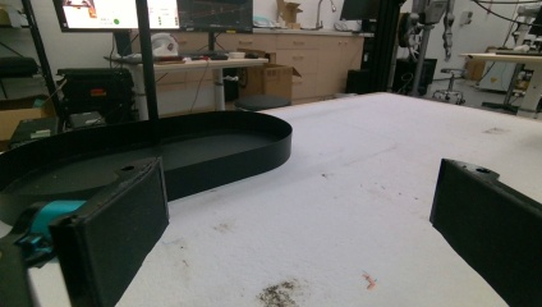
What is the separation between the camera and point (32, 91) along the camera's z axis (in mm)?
2386

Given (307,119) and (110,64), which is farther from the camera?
(110,64)

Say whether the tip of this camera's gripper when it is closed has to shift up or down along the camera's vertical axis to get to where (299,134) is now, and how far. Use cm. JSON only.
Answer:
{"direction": "up", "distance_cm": 3.5}

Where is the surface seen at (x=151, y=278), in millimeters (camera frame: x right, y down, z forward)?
(-73, 76, 168)

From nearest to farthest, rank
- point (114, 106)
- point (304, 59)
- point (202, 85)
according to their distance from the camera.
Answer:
point (202, 85) < point (114, 106) < point (304, 59)

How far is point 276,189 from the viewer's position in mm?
266

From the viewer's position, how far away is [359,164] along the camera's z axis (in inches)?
12.67

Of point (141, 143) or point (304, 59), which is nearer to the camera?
point (141, 143)

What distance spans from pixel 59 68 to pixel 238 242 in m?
2.970

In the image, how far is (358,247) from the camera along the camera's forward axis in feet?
0.644

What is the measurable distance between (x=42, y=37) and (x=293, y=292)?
119.92 inches

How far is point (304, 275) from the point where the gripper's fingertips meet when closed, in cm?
9.1

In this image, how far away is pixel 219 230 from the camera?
210 millimetres

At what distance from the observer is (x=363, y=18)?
317.2 cm

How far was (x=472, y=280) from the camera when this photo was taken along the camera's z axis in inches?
6.74

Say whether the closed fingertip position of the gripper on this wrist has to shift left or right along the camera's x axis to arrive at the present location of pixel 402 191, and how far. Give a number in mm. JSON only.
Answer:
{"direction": "right", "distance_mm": 118}

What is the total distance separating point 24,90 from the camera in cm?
236.1

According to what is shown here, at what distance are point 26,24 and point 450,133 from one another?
2.928 metres

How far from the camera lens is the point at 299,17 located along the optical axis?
304.1 centimetres

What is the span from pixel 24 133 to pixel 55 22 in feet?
5.154

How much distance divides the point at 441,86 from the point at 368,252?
448.8cm

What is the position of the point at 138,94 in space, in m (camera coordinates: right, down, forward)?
(-0.816, -0.367, 1.704)

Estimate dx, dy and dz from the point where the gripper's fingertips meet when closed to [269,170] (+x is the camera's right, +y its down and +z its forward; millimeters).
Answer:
(-12, 11, 189)

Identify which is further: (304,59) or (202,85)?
(304,59)

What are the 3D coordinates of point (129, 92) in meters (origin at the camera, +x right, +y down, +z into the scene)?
(-1.266, -0.544, 2.473)

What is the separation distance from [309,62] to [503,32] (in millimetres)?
3057

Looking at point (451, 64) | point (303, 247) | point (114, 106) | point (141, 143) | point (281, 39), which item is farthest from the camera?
point (451, 64)
